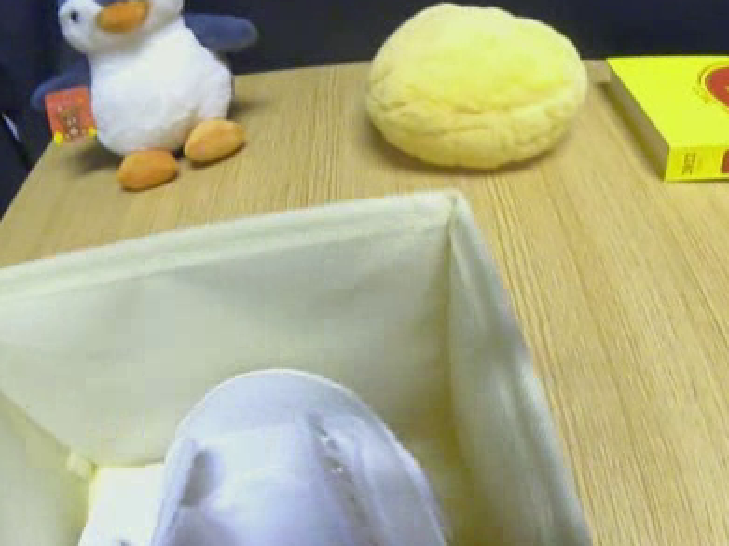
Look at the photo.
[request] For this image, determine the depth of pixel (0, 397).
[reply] 22.4 centimeters
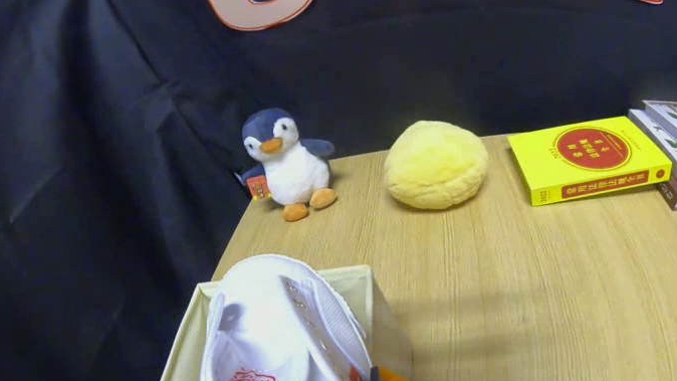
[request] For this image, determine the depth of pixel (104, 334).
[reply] 62.1 centimeters
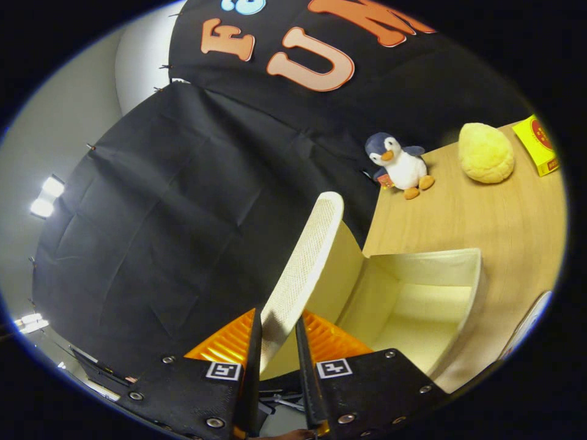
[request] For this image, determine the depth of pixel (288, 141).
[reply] 90.7 centimeters
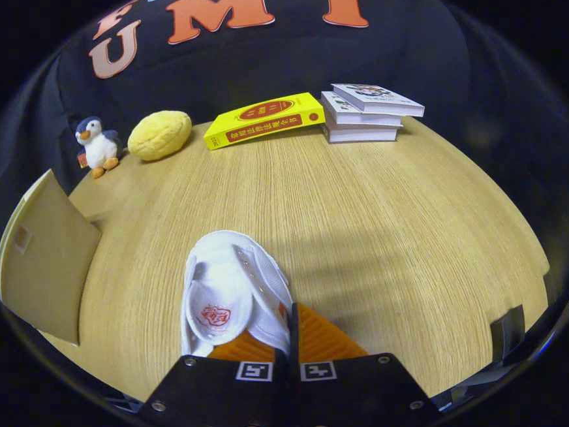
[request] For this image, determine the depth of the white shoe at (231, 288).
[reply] 13.4 centimeters
